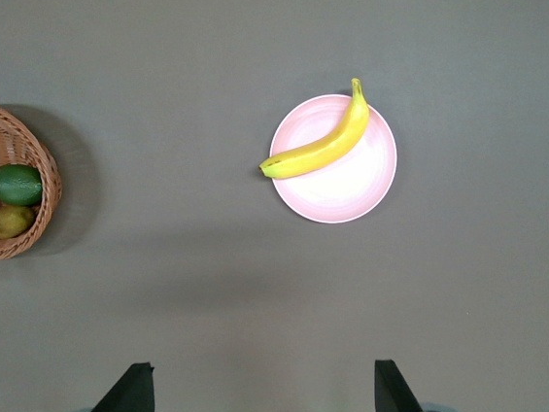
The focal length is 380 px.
Query: Could you tell me how far to the left or right the banana is from the fingers?
A: left: 6cm B: right: 6cm
Result: B
Query: how far ahead of the gripper tips is the banana along its axis
A: 29cm B: 20cm C: 59cm D: 41cm
Result: D
Query: How should the TCP move vertically in its camera image, up or down, to point straight at the banana?
A: up B: down
Result: A
